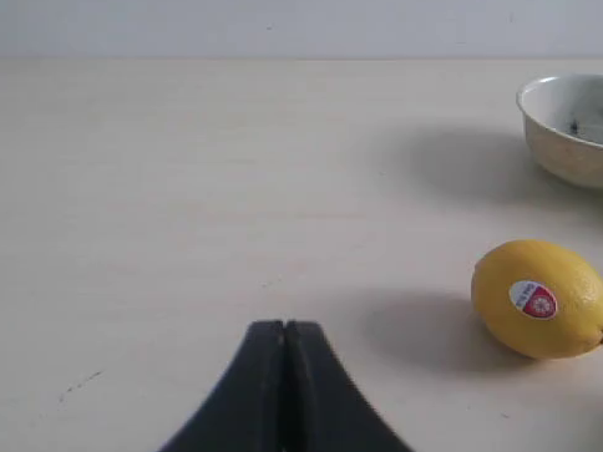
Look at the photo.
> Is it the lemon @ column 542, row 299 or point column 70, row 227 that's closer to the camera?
The lemon @ column 542, row 299
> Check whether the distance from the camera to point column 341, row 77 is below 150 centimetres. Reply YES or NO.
YES
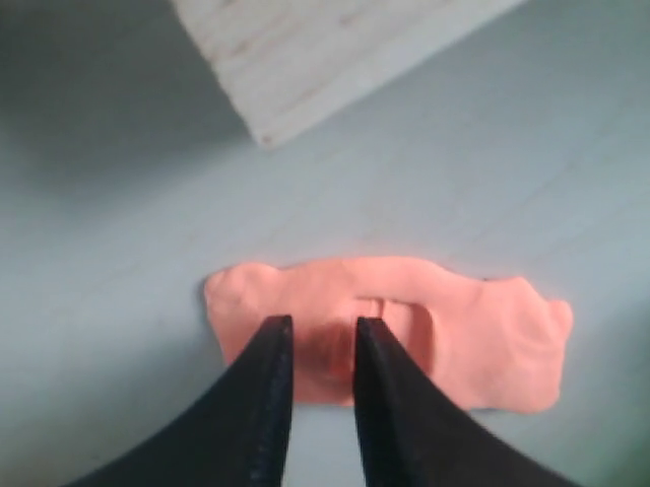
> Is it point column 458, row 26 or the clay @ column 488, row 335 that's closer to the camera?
Point column 458, row 26
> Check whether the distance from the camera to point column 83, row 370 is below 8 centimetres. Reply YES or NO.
NO
